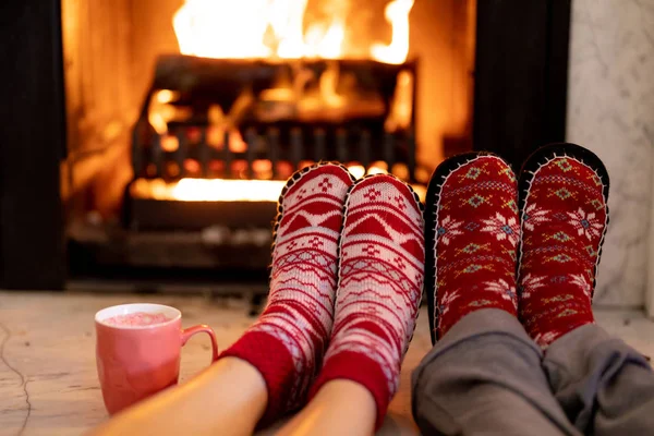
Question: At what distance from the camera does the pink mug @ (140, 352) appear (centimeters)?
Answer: About 108.7 cm from the camera.

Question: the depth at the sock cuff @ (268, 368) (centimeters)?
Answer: Depth: 108.4 cm.

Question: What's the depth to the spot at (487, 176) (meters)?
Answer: 1.341 m or so.

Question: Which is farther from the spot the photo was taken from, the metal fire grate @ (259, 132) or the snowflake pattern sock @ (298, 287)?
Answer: The metal fire grate is the more distant one.

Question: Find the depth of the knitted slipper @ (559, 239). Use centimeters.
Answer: Somewhere near 131.3 cm.

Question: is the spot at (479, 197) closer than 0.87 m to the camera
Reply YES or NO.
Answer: NO

